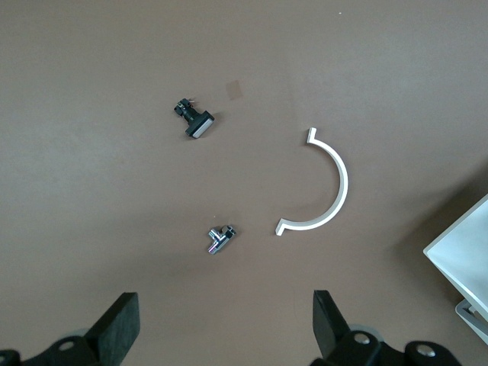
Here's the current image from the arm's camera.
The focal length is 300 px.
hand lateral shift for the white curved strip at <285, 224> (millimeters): right: 79
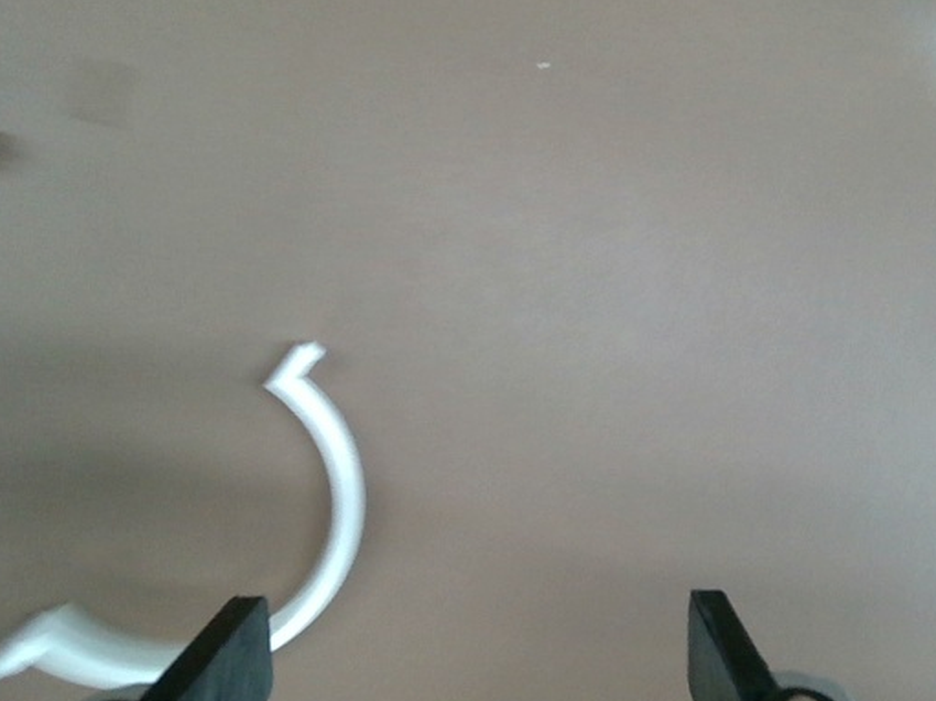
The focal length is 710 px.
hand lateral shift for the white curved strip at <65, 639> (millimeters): left: 203
